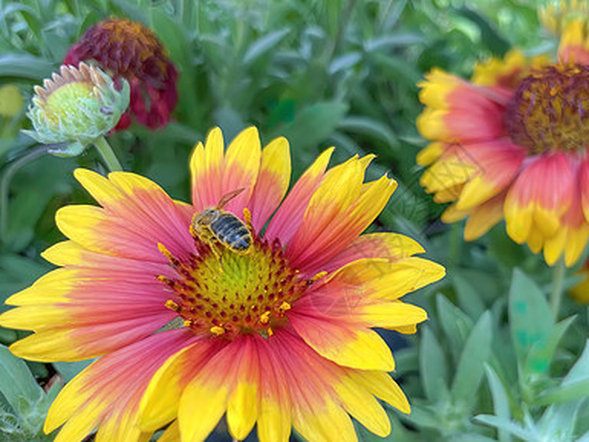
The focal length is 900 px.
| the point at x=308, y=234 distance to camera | 0.203 metres |
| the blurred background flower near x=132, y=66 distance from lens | 0.242 metres |
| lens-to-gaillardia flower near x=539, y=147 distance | 0.248 metres |
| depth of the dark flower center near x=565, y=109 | 0.246 metres |
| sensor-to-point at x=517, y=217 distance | 0.232 metres |
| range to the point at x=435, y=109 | 0.252 metres |
